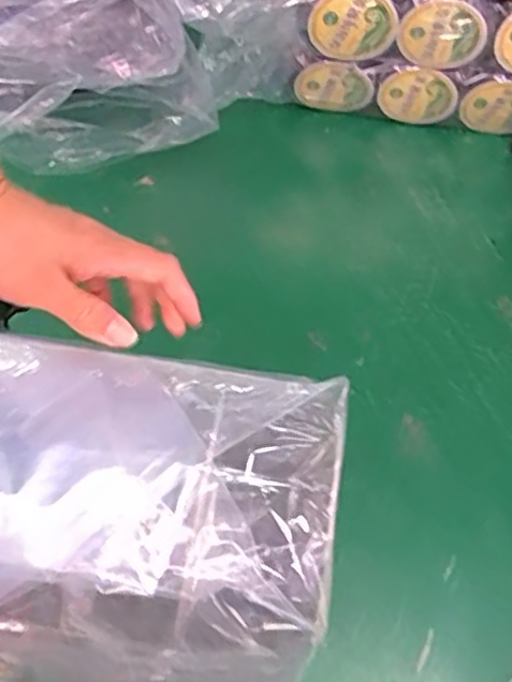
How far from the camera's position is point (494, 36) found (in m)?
1.103

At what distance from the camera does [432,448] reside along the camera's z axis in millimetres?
1094

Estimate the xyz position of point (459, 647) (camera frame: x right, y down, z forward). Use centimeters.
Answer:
(27.9, 41.2, 99.5)

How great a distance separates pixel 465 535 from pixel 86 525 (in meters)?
0.781

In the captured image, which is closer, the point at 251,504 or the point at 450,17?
the point at 251,504

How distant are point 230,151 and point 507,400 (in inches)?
27.30

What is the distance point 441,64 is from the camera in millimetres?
1167

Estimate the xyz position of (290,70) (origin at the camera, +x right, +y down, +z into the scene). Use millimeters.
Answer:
(64, -514, 1262)

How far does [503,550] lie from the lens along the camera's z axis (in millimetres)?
1033

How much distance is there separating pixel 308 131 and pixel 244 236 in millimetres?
280

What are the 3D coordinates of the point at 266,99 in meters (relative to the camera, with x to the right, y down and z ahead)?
(0.020, -0.478, 1.324)

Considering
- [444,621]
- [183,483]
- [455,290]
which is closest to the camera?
[183,483]

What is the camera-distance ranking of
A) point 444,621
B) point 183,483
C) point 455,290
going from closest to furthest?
point 183,483
point 444,621
point 455,290

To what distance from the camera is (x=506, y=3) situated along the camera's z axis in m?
1.047

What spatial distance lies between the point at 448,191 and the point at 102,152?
2.154 ft

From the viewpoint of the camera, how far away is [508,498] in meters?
1.057

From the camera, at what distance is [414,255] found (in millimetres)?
1237

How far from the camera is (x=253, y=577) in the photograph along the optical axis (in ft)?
1.311

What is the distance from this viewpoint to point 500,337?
1169 mm

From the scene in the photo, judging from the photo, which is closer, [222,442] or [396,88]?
[222,442]

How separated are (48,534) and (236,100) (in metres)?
1.116

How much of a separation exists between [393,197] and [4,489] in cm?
104.5

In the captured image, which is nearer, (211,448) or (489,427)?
(211,448)
